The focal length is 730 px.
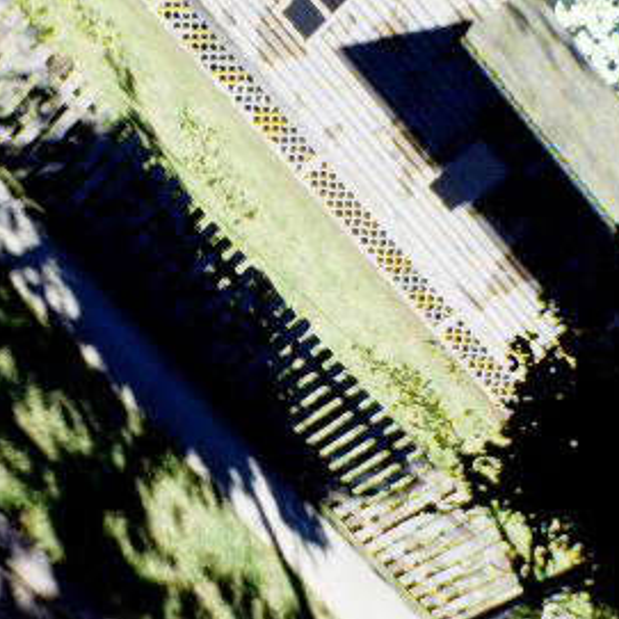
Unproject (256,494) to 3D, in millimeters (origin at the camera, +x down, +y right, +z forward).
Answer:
(1815, -536, 7075)

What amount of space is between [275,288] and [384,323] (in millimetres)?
4579

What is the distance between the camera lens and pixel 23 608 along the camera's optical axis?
4.26 m

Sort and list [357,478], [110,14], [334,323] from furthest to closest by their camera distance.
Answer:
[110,14]
[334,323]
[357,478]

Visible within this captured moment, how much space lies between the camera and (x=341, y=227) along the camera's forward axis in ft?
57.8

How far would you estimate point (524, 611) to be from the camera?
500 centimetres

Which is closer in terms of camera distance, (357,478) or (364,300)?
(357,478)

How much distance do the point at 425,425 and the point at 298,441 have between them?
5.55 m

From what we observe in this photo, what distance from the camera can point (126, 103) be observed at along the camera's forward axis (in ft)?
37.2

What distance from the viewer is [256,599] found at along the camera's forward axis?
19.8 feet

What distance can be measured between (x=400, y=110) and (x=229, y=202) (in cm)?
604

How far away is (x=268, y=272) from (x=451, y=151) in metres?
6.90

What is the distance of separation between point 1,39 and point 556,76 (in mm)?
14238

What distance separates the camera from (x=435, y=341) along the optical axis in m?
18.0

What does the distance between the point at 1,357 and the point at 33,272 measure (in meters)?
1.25

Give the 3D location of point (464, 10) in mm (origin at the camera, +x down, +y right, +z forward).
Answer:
(-6106, 3080, 15723)

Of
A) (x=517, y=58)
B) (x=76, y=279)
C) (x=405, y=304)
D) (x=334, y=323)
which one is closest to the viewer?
(x=76, y=279)

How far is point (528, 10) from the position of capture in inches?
743

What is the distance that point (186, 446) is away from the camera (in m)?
6.59

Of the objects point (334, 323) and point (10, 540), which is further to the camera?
point (334, 323)

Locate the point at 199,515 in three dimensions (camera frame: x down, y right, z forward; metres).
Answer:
(1.76, -0.95, 6.11)

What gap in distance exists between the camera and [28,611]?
4281mm

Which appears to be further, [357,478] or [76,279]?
[357,478]
